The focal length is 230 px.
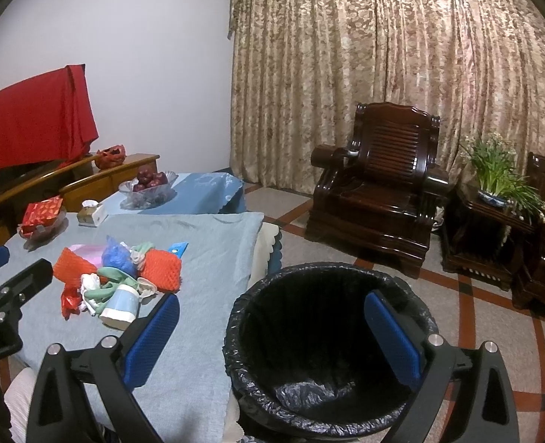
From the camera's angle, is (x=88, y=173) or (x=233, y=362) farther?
(x=88, y=173)

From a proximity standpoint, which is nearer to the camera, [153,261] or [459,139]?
[153,261]

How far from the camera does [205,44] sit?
1921 mm

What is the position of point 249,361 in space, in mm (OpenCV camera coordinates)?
(-32, 195, 277)

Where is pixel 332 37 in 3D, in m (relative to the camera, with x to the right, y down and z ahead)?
(0.576, -1.775, 1.618)

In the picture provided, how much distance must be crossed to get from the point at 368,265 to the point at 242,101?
2259mm

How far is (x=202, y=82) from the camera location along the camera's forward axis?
2101 millimetres

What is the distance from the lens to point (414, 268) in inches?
44.99

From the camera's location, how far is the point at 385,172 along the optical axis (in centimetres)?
159.7

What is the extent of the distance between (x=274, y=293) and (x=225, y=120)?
102.70 inches

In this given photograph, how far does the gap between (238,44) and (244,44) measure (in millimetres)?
92

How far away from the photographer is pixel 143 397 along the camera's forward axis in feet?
0.682

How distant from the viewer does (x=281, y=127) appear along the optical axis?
2.301 m

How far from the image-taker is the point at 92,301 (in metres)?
0.324

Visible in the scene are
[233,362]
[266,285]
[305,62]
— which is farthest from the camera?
[305,62]

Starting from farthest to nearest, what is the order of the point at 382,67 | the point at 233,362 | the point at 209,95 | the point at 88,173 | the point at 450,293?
the point at 209,95 > the point at 382,67 > the point at 88,173 > the point at 450,293 > the point at 233,362

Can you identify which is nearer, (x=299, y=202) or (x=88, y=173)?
(x=88, y=173)

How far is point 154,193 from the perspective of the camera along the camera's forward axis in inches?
31.44

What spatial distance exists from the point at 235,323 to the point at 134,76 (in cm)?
218.5

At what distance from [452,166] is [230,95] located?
2513mm

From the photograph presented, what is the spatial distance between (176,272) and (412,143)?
1.785m

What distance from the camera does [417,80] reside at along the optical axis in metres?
1.342

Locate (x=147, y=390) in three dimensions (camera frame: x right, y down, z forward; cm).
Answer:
(-17.6, 23.6, 22.0)
